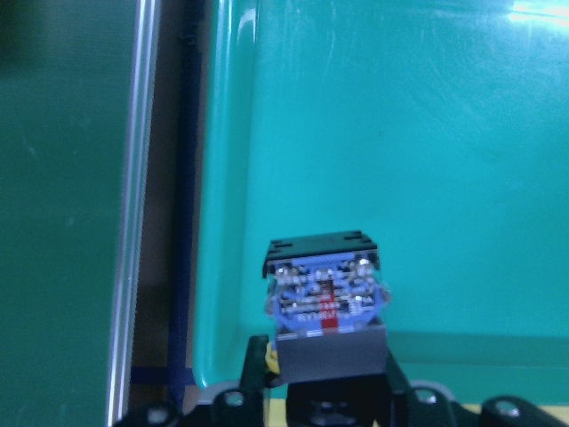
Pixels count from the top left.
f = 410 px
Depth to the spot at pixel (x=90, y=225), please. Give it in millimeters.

approximately 149mm

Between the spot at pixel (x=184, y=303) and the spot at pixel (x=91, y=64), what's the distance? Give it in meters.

approximately 0.132m

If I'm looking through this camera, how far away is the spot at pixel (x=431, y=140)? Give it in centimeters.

approximately 22.6cm

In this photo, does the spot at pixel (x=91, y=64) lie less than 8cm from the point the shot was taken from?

no

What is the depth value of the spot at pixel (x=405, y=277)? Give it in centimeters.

approximately 23.4cm

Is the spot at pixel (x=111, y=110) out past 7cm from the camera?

yes

